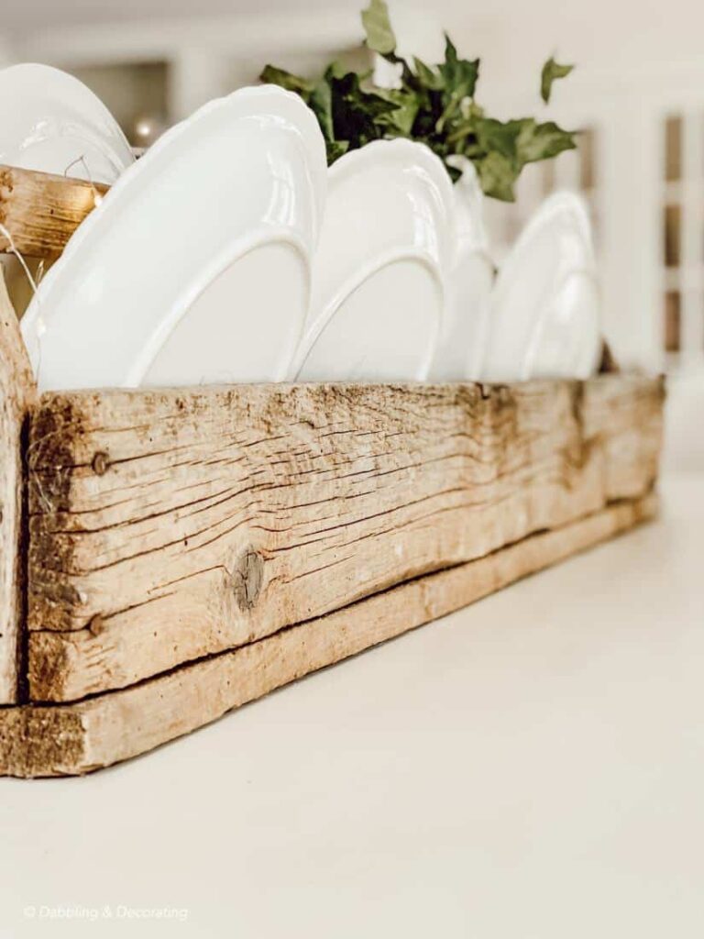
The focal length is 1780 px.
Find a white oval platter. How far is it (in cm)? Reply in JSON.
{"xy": [191, 258], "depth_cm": 93.0}
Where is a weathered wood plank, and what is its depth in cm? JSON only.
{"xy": [291, 503], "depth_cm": 100.0}
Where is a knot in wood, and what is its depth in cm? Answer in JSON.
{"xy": [247, 579], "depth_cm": 95.8}
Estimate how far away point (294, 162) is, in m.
0.992
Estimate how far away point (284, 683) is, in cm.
100.1
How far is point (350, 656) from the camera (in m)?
1.083
